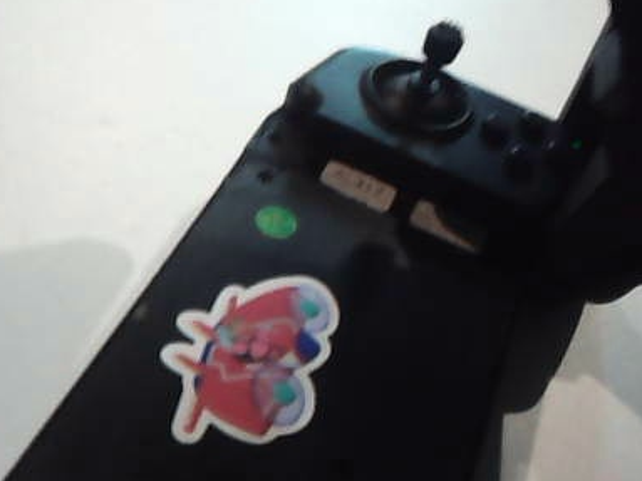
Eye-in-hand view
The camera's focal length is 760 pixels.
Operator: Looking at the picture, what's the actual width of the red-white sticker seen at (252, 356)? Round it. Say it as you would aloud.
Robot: three centimetres
